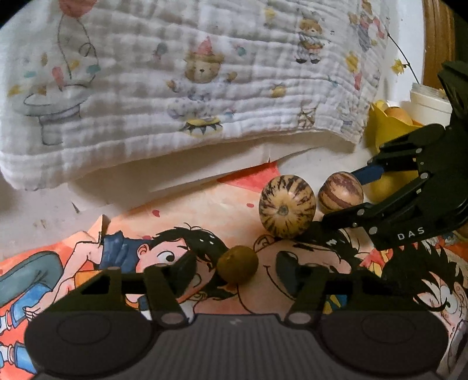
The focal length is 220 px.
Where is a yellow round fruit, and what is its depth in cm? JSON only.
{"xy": [286, 205], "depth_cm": 16.5}
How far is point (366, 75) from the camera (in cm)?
22.2
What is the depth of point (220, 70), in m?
0.14
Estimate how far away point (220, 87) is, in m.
0.15
